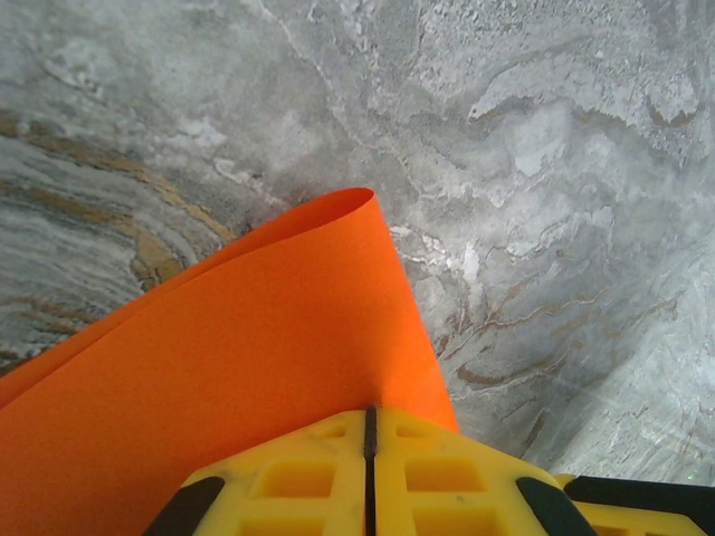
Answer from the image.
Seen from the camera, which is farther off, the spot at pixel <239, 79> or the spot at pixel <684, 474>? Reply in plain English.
Of the spot at pixel <239, 79> and the spot at pixel <684, 474>, the more distant from the viewpoint is the spot at pixel <684, 474>.
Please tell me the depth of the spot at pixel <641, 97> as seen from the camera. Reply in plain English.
The camera sees the spot at pixel <641, 97> at a depth of 13 cm.
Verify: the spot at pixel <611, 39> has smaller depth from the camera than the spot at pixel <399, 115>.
no
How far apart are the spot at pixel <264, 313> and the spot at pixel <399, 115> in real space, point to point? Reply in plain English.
Measured in 3D, the distance from the spot at pixel <264, 313> to the spot at pixel <399, 115> is 4 cm.
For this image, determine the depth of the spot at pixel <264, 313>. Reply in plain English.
Measured from the camera, the spot at pixel <264, 313> is 7 cm away.
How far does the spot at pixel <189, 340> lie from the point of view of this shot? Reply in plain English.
In camera coordinates, the spot at pixel <189, 340> has a depth of 7 cm.
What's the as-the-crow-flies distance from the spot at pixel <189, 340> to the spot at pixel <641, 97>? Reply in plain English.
The segment joining the spot at pixel <189, 340> and the spot at pixel <641, 97> has a length of 14 cm.
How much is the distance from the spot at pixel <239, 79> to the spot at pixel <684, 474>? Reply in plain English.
Straight-line distance, the spot at pixel <239, 79> to the spot at pixel <684, 474>: 32 cm.
